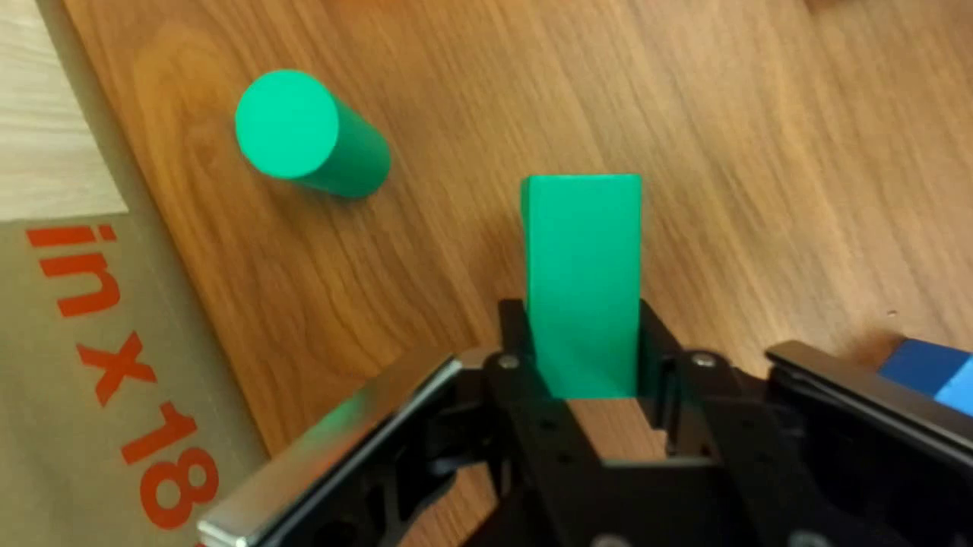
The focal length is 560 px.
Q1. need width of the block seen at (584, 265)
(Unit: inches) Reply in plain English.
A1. To fit around the block seen at (584, 265), the fingers should spread 1.2 in.

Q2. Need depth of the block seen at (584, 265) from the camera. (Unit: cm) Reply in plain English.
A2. From the lens, the block seen at (584, 265) is about 15.5 cm away.

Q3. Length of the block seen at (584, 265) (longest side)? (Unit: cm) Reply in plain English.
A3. End to end, the block seen at (584, 265) spans about 6.2 cm.

